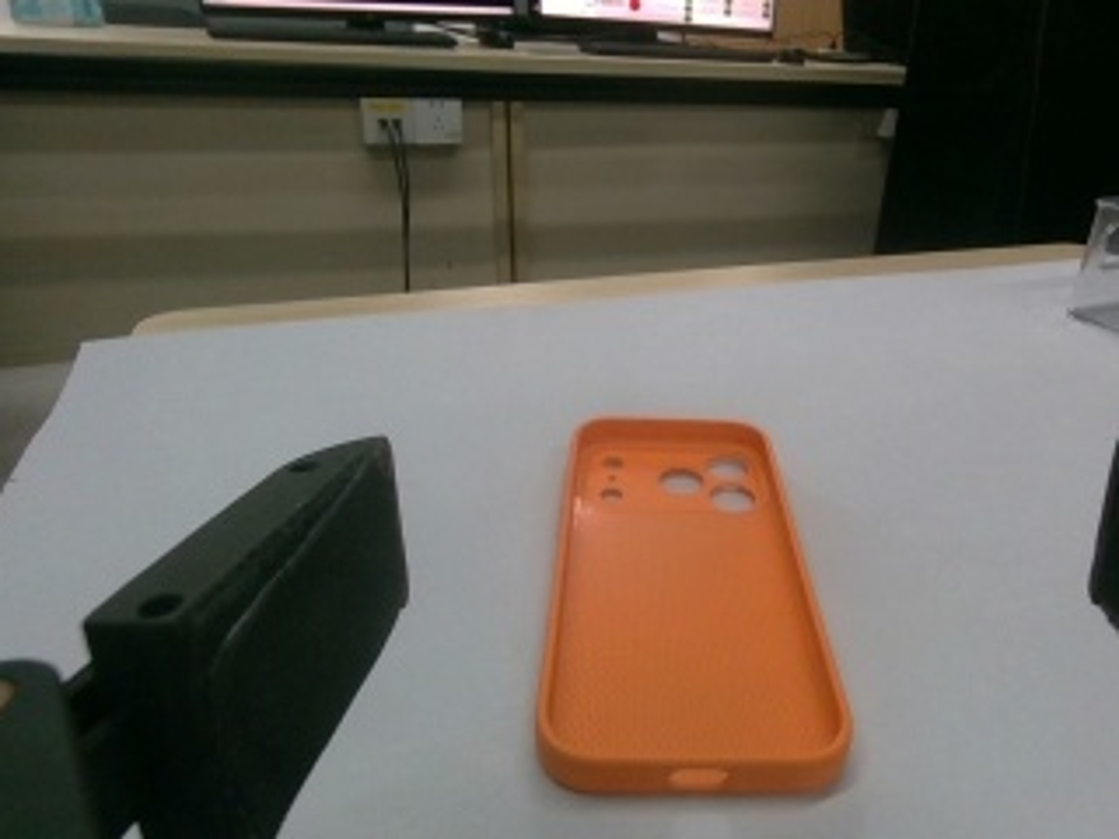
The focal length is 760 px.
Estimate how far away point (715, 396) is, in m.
0.356
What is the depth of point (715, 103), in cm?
157.1
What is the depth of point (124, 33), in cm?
125.6
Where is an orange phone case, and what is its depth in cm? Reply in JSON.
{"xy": [690, 690], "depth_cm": 20.3}
